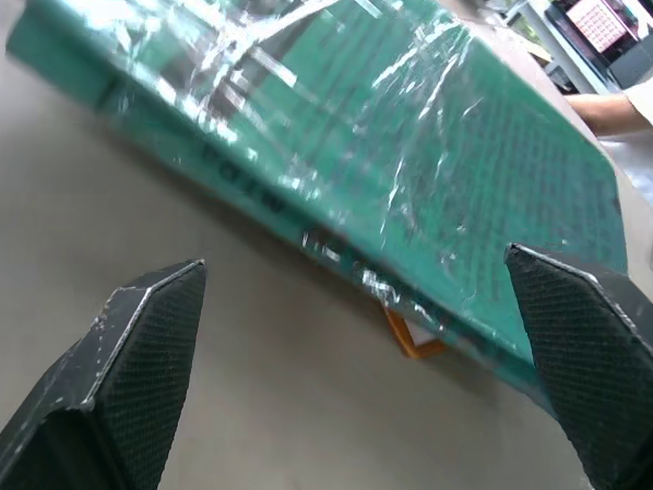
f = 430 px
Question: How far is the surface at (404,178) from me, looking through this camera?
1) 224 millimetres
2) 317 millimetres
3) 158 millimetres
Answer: 3

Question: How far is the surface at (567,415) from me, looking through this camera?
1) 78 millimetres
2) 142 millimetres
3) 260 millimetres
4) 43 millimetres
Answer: 1

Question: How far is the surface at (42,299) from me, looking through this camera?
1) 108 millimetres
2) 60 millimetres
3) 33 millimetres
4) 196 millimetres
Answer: 1

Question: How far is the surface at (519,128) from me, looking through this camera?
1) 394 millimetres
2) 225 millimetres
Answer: 2

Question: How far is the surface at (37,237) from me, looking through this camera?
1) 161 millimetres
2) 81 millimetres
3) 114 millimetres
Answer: 3

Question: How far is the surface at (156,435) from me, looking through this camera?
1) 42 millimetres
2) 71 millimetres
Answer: 2

